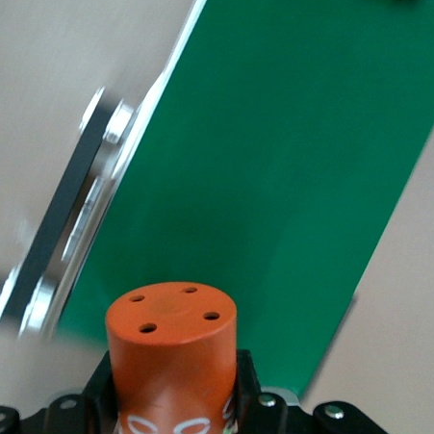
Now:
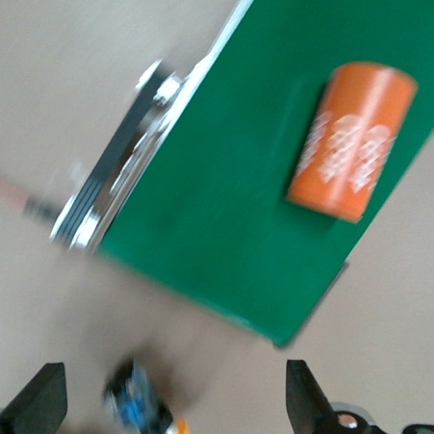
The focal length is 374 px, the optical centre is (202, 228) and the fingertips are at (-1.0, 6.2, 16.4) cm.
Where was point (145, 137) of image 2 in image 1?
[97, 184]
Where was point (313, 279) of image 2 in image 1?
[321, 321]
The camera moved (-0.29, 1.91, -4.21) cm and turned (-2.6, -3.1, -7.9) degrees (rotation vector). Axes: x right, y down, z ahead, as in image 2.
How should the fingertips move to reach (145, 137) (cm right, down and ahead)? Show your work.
Same point in image 1: (97, 184)
Lens distortion: small
With the camera's turn undone = (97, 184) rotated by (2.6, 3.1, 7.9) degrees = (126, 155)
Disparity in x = 126 - 145 = -19 px
Pixels from centre = 126 - 202 = -76 px
Depth = (focal length × move right - pixels from centre × move ahead) / disparity = (374 × (-0.29) - (-76) × (-4.21)) / (-19) = (-108.46 - 319.96) / (-19) = -428.42 / (-19) = 22.5 cm
Right of the camera = (x - centre x) × depth / focal length = (145 - 202) × 22.5 / 374 = -3.4 cm
Down from the camera = (y - centre y) × depth / focal length = (137 - 228) × 22.5 / 374 = -5.5 cm
From the fingertips = (right, down, depth) - fingertips = (-3.4, -5.5, 22.5) - (-1.0, 6.2, 16.4) = (-2.4, -11.7, 6.1) cm
If I closed now, would that point be between the fingertips? no
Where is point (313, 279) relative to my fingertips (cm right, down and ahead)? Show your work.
Same point in image 1: (321, 321)
Lens distortion: small
With the camera's turn undone = (321, 321) rotated by (2.6, 3.1, 7.9) degrees = (329, 322)
Disparity in y = 322 - 279 = 43 px
Pixels from centre = 322 - 228 = 94 px
Depth = (focal length × move down - pixels from centre × move ahead) / disparity = (374 × 1.91 - 94 × (-4.21)) / 43 = (714.34 - (-395.74)) / 43 = 1110.08 / 43 = 25.8 cm
Right of the camera = (x - centre x) × depth / focal length = (313 - 202) × 25.8 / 374 = 7.7 cm
Down from the camera = (y - centre y) × depth / focal length = (279 - 228) × 25.8 / 374 = 3.5 cm
From the fingertips = (right, down, depth) - fingertips = (7.7, 3.5, 25.8) - (-1.0, 6.2, 16.4) = (8.7, -2.7, 9.4) cm
If I closed now, would that point be between the fingertips? no
